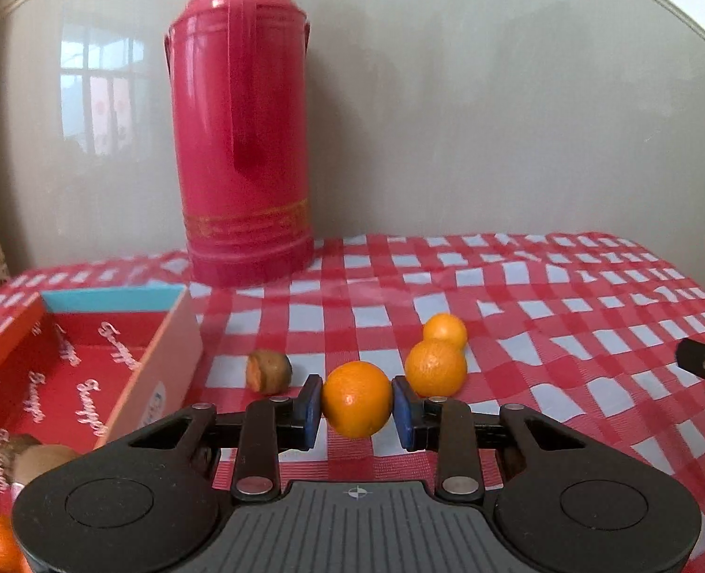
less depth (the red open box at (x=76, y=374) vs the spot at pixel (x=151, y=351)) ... the spot at pixel (x=151, y=351)
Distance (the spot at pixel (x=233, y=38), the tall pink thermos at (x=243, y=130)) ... 0.079 m
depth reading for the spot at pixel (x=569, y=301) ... 0.313 m
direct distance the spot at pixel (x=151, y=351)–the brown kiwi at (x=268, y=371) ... 0.072 m
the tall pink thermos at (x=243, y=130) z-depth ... 0.257 m
